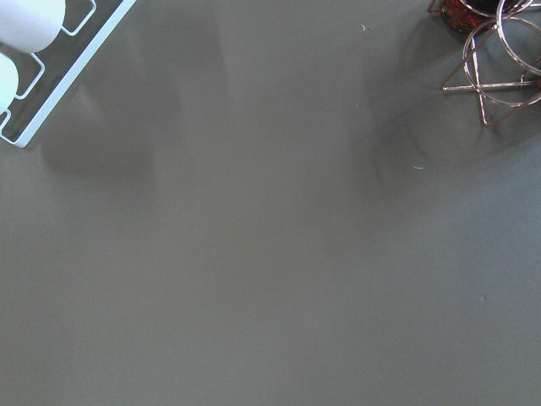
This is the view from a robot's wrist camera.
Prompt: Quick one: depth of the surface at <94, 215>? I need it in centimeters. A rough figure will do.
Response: 40 centimeters.

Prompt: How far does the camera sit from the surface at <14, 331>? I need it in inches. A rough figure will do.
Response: 15 inches.

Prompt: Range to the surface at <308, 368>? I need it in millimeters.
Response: 370 millimeters.

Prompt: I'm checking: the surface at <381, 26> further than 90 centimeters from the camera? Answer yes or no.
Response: No.

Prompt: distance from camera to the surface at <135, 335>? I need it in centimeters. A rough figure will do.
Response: 38 centimeters.

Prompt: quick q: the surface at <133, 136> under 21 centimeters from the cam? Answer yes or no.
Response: No.

